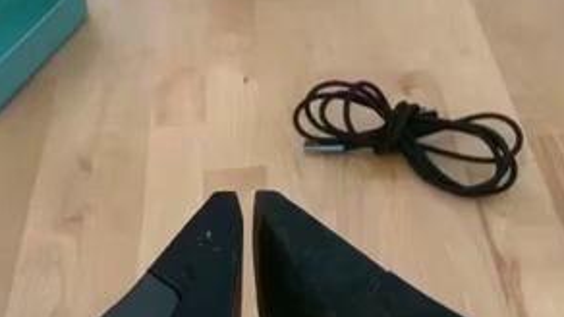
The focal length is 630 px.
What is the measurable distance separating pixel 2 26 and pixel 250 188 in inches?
13.39

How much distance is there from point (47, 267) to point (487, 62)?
375 millimetres

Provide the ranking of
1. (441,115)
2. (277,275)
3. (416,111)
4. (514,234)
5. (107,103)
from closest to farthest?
(277,275), (514,234), (416,111), (441,115), (107,103)

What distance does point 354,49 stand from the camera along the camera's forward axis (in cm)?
54.4

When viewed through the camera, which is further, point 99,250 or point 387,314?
point 99,250

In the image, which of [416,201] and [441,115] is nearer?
[416,201]

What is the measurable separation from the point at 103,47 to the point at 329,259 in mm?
541

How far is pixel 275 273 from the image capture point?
90 millimetres

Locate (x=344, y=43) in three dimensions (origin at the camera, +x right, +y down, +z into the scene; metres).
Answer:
(0.052, -0.100, 0.550)

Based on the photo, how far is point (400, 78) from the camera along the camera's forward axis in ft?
1.704

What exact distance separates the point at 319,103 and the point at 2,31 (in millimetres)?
341

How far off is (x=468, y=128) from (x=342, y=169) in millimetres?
90

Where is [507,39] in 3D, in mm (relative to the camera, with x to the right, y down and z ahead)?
(179, -97, 533)

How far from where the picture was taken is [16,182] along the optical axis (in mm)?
490

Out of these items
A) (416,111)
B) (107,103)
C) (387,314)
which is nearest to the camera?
(387,314)

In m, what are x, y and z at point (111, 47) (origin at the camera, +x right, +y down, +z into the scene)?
(-0.163, -0.106, 0.576)

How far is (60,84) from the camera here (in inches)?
21.73

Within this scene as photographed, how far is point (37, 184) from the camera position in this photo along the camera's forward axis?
1.597 feet

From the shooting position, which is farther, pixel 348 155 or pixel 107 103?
pixel 107 103

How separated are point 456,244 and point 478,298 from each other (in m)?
0.038

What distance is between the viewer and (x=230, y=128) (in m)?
0.504

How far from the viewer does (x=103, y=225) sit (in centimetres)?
46.0

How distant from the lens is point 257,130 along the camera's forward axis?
50.1 cm
